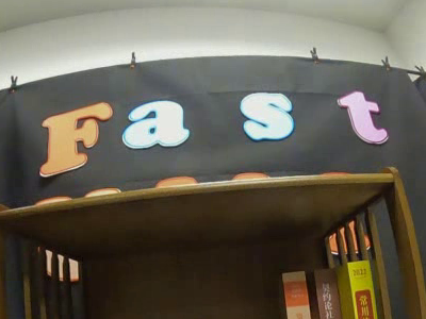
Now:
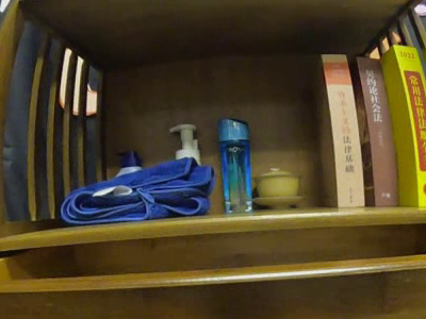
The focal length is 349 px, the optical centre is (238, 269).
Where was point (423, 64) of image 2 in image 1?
[372, 274]
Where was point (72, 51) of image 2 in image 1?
[52, 252]
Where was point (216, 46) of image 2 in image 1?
[187, 246]
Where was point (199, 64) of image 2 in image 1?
[171, 259]
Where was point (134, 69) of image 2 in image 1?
[110, 260]
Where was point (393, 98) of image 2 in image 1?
[345, 314]
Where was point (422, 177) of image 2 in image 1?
out of view
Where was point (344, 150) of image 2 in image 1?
out of view
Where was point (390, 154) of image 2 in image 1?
out of view
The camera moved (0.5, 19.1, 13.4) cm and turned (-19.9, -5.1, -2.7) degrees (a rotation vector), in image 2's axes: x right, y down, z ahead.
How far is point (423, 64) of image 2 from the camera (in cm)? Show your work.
Same point in image 1: (372, 274)
Lens distortion: too large to triangulate
Depth by eye ~ 37.1 cm
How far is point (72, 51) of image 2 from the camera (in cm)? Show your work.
Same point in image 1: (52, 252)
Lens distortion: too large to triangulate
Depth by eye ~ 44.8 cm
